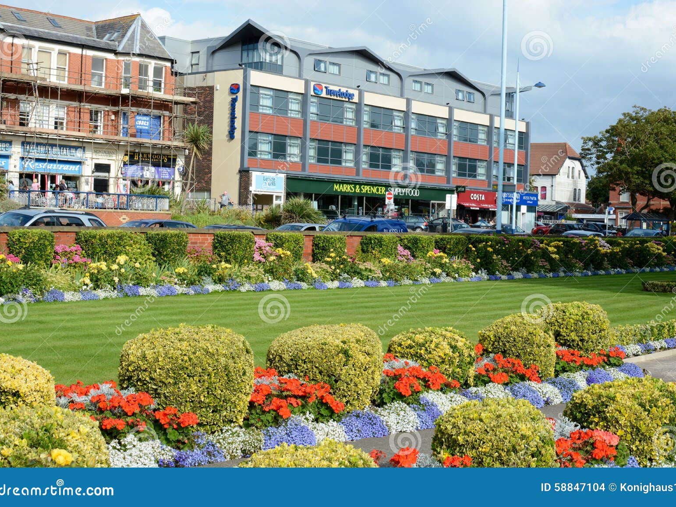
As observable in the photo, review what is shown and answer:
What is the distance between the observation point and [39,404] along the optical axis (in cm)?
561

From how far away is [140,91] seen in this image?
47.9 metres

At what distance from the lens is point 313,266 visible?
20.5 meters

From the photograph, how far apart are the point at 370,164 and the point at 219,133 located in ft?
48.8

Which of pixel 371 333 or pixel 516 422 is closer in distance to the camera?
pixel 516 422

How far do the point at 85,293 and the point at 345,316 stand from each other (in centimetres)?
555

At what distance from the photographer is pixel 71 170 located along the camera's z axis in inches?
1808

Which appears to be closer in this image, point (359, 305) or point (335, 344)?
point (335, 344)

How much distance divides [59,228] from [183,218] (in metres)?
19.6

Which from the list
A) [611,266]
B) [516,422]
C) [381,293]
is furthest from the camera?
[611,266]

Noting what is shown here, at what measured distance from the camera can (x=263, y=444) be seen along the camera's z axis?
6.51m

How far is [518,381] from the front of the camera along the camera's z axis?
29.3 feet

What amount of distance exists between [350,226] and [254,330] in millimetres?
14798

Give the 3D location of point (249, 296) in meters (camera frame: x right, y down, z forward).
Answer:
(-2.03, 1.00, 16.86)

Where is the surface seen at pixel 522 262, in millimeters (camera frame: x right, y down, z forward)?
(6718, 319, 26560)

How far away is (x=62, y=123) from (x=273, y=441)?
1742 inches

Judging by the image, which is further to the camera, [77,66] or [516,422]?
[77,66]

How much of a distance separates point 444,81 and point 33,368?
70004 mm

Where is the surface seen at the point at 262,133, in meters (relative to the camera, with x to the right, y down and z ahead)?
(-5.74, -9.15, 55.61)

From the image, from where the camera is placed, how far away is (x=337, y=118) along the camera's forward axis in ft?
201

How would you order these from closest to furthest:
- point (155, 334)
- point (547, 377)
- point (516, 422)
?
point (516, 422) < point (155, 334) < point (547, 377)

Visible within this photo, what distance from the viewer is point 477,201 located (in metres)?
73.6

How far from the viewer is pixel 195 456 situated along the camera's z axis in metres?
6.15
